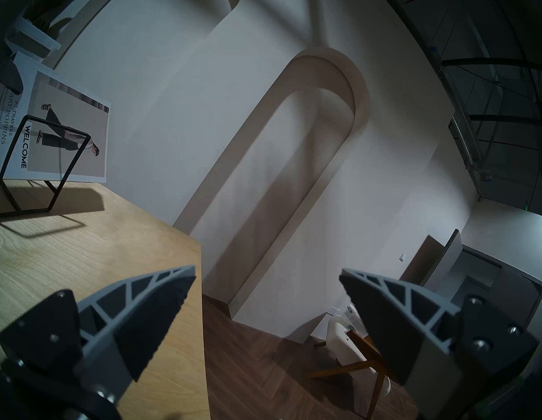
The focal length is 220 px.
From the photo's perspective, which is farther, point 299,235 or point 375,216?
point 375,216

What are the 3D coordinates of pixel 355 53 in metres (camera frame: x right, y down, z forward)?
(0.642, -1.184, 1.462)

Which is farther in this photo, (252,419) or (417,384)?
(252,419)

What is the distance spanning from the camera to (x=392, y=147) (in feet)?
5.87

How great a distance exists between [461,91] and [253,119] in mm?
3058

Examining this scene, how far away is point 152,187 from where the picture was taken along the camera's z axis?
4.174 ft

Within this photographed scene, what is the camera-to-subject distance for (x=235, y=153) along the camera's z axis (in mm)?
1567

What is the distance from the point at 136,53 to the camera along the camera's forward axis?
1.18 m

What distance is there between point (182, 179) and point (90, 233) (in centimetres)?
105.6

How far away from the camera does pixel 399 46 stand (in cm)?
157.0

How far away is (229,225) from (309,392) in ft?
4.51

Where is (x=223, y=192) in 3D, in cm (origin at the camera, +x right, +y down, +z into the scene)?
(-35.8, -13.5, 161.0)

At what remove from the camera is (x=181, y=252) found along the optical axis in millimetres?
478

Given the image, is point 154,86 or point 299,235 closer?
point 154,86

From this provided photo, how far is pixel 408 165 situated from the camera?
1908mm

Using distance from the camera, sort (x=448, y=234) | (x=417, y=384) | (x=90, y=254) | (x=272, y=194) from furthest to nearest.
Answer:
1. (x=448, y=234)
2. (x=272, y=194)
3. (x=90, y=254)
4. (x=417, y=384)

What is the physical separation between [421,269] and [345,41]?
9.470 ft

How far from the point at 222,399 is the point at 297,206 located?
141.8 centimetres

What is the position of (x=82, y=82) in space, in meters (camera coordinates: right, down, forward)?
(-1.216, -0.823, 1.107)

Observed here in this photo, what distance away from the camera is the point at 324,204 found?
5.577 feet

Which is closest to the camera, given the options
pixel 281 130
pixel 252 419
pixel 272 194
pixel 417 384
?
pixel 417 384

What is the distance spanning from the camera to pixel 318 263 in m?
1.83

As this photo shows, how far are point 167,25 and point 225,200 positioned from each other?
1.27m
